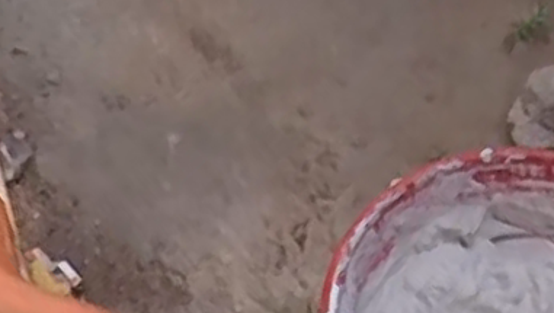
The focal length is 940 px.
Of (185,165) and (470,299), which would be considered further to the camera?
(185,165)

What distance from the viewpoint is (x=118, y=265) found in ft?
2.464

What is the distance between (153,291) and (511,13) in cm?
41.4

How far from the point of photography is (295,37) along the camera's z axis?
877 millimetres

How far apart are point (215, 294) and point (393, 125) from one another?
0.694ft

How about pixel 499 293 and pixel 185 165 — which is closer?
pixel 499 293

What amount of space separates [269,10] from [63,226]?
280 mm

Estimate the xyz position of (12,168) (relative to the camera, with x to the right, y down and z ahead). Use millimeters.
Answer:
(-219, 10, 808)

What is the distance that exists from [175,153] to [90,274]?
12.6cm

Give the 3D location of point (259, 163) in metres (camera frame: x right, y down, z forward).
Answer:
(-0.014, 0.006, 0.795)

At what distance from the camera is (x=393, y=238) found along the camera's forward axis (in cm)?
67.3

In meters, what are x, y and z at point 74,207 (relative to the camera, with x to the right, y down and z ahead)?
(-0.164, 0.042, 0.786)

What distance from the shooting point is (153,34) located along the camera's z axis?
0.888m

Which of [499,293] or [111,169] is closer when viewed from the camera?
[499,293]

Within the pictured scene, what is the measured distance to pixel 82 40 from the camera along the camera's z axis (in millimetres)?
899

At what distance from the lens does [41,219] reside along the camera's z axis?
0.781 meters

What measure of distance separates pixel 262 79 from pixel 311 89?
46 millimetres

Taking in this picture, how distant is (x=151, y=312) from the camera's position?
726 millimetres

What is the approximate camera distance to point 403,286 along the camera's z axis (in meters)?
0.672

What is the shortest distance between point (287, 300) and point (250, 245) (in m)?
0.061

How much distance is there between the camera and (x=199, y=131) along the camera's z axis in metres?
0.815
